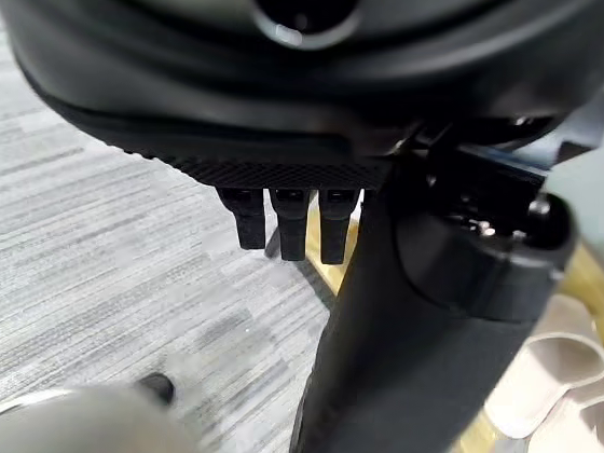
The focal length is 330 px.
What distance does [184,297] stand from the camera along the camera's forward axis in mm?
609

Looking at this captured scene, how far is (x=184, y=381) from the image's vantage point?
55.4 centimetres

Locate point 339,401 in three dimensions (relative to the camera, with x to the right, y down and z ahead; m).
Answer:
(0.008, 0.037, 0.067)

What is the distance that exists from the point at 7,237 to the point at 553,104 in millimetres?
727

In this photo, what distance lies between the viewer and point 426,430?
0.204 ft

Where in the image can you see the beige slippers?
[564,383]

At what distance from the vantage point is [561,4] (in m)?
0.04

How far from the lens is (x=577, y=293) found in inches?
18.16

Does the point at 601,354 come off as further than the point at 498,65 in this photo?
Yes

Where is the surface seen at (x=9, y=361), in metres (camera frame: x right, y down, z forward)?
(-0.434, 0.201, 0.493)

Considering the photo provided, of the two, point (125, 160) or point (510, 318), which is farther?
point (125, 160)

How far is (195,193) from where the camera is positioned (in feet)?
2.25

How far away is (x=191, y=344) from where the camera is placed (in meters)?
0.58

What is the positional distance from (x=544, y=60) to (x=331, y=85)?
0.03 m

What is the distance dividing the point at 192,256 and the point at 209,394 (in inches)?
9.90

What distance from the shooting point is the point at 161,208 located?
65.4 centimetres

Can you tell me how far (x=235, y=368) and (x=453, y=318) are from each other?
609 millimetres

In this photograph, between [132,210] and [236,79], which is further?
[132,210]
